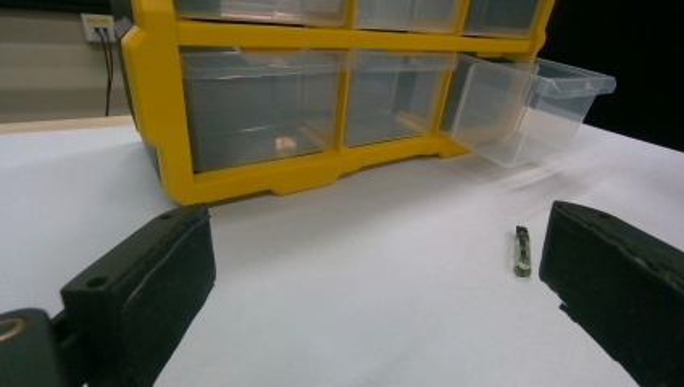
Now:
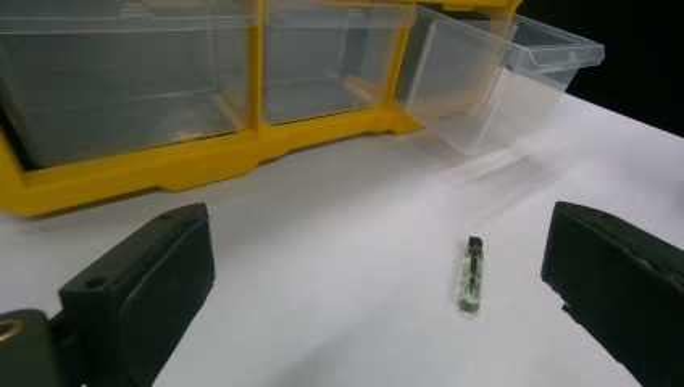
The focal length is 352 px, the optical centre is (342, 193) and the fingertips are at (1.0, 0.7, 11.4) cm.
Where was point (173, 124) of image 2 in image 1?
[277, 146]
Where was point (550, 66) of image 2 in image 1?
[571, 93]
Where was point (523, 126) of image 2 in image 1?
[551, 147]
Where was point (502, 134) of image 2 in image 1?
[534, 153]
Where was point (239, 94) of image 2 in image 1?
[323, 124]
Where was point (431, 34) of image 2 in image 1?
[470, 74]
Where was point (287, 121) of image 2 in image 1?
[359, 144]
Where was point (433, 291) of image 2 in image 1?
[490, 263]
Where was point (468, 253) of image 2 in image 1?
[517, 237]
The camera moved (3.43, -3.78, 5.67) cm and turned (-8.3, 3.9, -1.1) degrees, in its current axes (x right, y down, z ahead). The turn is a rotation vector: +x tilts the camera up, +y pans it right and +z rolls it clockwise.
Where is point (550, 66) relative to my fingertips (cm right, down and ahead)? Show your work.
Same point in image 1: (571, 93)
Lens distortion: small
Corrected for the turn = (571, 93) rotated by (8.3, -3.9, 1.1) degrees = (551, 45)
Disparity in y = 45 − 66 = -21 px
Pixels from centre = 45 − 193 = -148 px
Depth = (focal length × move down − pixels from centre × move ahead) ÷ disparity = (352 × (-3.78) − (-148) × 5.67) ÷ (-21) = (-1330.56 − (-839.16)) ÷ (-21) = -491.4 ÷ (-21) = 23.4 cm
Right of the camera ≈ 14.1 cm
Down from the camera ≈ -8.6 cm
Offset = (right, down, depth) − fingertips = (14.1, -8.6, 23.4) − (1.0, 0.7, 11.4) = (13.1, -9.3, 12.0) cm
Between the fingers? no
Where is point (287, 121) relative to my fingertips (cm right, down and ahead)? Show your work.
Same point in image 1: (359, 144)
Lens distortion: small
Corrected for the turn = (359, 144) rotated by (8.3, -3.9, 1.1) degrees = (337, 91)
Disparity in x = 337 − 287 = 50 px
Pixels from centre = 337 − 342 = -5 px
Depth = (focal length × move right − pixels from centre × move ahead) ÷ disparity = (352 × 3.43 − (-5) × 5.67) ÷ 50 = (1207.36 − (-28.35)) ÷ 50 = 1235.71 ÷ 50 = 24.7 cm
Right of the camera = (x − centre x) × depth ÷ focal length = (287 − 342) × 24.7 ÷ 352 = -3.9 cm
Down from the camera = (y − centre y) × depth ÷ focal length = (121 − 193) × 24.7 ÷ 352 = -5.1 cm
Offset = (right, down, depth) − fingertips = (-3.9, -5.1, 24.7) − (1.0, 0.7, 11.4) = (-4.9, -5.8, 13.3) cm
Between the fingers? no
